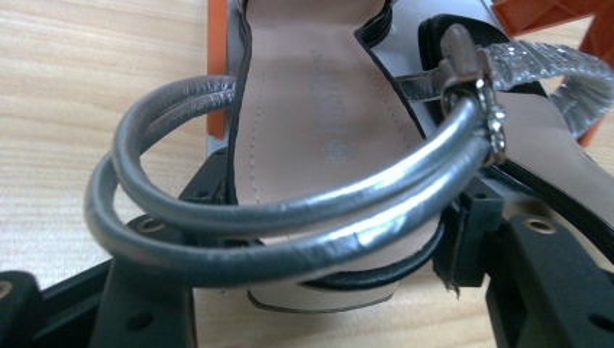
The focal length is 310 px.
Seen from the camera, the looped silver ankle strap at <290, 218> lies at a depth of 62 millimetres.
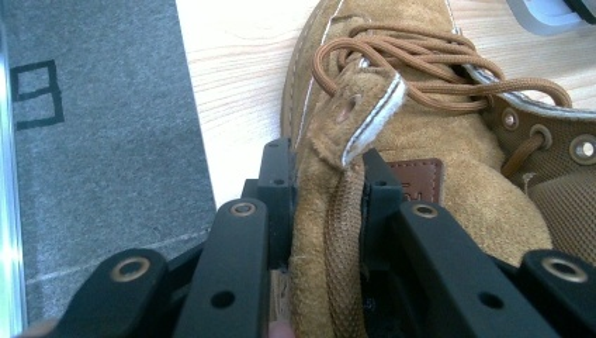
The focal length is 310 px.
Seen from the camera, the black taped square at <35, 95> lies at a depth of 823 millimetres.
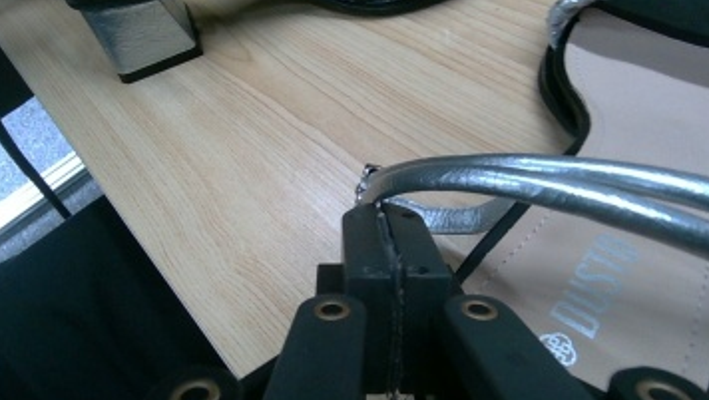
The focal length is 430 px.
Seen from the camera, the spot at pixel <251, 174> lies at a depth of 189 millimetres.
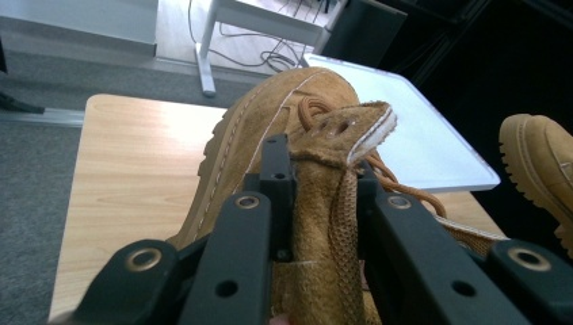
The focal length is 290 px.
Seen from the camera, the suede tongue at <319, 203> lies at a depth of 85 millimetres.
